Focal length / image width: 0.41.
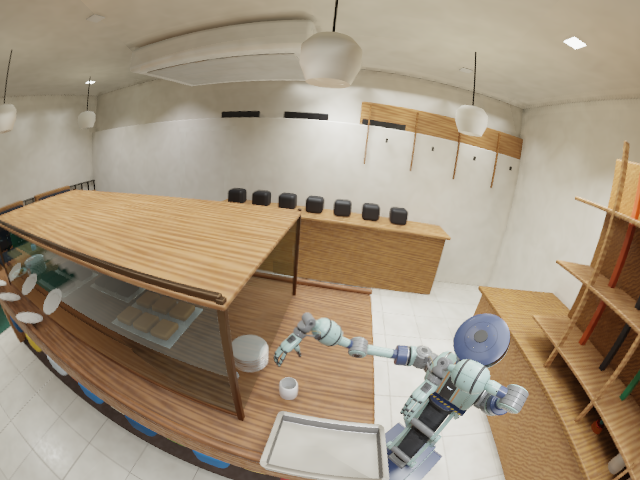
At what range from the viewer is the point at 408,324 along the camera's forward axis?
134.19 inches

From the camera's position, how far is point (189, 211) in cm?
165.2

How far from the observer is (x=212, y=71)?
9.431ft

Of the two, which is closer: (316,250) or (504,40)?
(504,40)

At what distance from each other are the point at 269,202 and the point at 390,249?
2.097 m

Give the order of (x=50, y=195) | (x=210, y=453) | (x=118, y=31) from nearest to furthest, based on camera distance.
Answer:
1. (x=210, y=453)
2. (x=118, y=31)
3. (x=50, y=195)

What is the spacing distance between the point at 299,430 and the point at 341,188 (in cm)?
380.1

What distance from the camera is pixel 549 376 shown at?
1.306 meters

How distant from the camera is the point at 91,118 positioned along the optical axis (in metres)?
3.003

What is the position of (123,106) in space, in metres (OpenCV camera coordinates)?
(-4.623, -3.141, 4.391)

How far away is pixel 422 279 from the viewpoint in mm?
4090

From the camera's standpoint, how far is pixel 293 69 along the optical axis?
9.445 ft

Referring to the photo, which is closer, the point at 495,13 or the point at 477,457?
the point at 495,13

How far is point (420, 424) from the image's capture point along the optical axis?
114.0cm

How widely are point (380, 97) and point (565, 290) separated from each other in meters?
4.044

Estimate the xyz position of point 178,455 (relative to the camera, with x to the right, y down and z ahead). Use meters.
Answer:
(-1.099, 1.674, 1.338)

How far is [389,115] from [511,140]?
2.315 meters

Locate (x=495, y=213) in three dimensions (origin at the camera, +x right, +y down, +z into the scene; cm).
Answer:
(321.9, -48.6, 405.8)

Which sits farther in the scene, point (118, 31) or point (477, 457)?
point (118, 31)

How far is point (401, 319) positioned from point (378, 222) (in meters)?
1.526

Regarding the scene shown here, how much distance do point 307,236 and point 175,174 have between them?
307.0 cm

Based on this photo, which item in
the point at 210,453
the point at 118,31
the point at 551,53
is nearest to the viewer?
the point at 210,453

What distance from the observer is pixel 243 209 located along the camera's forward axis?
5.903 feet
